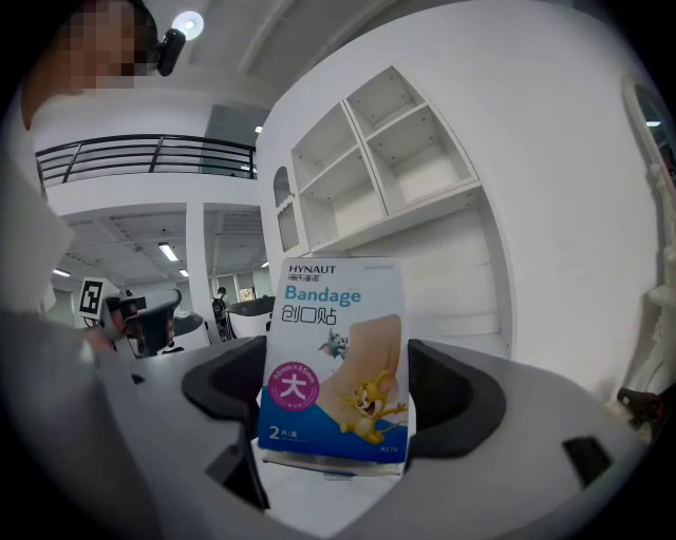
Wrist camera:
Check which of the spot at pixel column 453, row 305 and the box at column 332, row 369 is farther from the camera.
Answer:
spot at pixel column 453, row 305
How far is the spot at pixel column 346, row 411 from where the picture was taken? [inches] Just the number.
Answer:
2.5
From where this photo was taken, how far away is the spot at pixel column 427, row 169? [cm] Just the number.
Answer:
57.7
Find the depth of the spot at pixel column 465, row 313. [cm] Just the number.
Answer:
54.6
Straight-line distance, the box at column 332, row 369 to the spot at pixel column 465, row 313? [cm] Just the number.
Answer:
73.6
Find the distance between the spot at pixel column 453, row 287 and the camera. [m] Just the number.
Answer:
0.581
